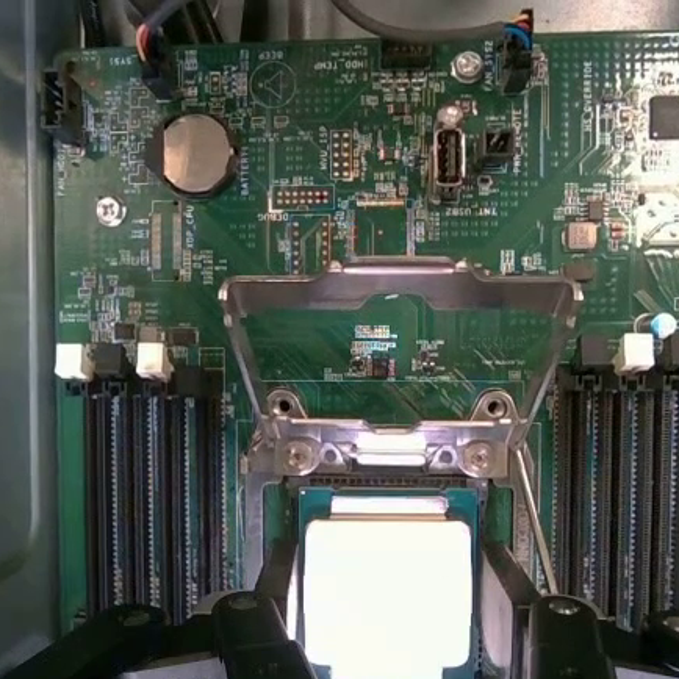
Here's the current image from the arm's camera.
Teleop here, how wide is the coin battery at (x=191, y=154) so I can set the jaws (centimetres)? 2.4 centimetres
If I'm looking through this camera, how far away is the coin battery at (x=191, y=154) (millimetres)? 158 millimetres
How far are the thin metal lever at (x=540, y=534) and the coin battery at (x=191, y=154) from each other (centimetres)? 13.1 centimetres
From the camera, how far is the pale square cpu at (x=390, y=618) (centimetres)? 14.3 centimetres
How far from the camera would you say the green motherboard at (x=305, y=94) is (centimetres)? 16.0 centimetres
